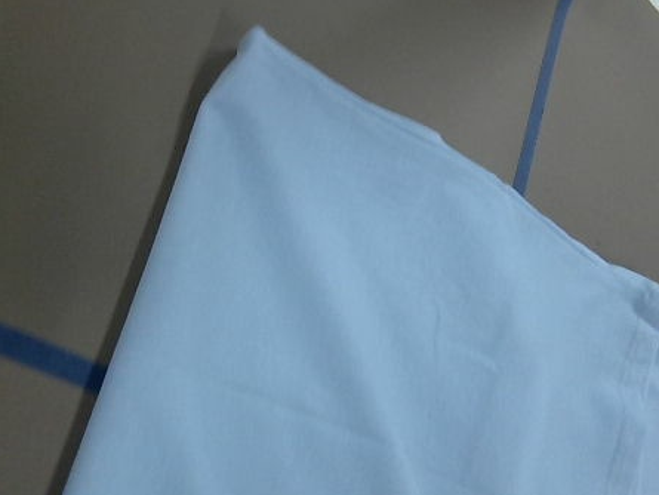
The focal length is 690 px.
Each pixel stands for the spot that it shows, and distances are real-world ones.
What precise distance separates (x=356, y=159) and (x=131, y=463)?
143mm

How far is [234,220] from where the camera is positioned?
25.3 centimetres

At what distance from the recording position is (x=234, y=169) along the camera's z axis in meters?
0.254

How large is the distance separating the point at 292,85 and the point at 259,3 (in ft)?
0.109

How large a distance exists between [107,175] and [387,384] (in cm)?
14.2

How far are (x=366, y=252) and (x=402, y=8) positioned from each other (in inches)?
4.39

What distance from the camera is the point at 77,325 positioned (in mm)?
221

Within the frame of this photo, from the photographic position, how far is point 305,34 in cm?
27.4

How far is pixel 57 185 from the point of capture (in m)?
0.219

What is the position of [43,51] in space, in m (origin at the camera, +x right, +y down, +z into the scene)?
(-0.091, -0.062, 0.217)

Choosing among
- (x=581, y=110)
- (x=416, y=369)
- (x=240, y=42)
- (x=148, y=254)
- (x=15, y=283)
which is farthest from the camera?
(x=581, y=110)

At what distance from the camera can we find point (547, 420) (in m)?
0.348

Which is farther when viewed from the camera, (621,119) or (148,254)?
(621,119)

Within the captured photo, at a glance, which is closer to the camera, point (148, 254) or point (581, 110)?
point (148, 254)

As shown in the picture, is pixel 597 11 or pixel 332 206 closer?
pixel 332 206

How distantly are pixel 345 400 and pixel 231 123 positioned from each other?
0.118m

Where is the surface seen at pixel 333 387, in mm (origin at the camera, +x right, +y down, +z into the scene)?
(2, 56, 276)

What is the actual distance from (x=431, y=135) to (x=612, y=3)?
172mm

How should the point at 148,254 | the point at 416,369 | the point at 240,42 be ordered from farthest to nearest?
the point at 416,369 > the point at 240,42 > the point at 148,254

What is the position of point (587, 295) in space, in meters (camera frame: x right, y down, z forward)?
(0.138, 0.026, 0.370)

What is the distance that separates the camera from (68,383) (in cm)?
22.0

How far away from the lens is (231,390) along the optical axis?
0.251m

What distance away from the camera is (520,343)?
1.113 ft
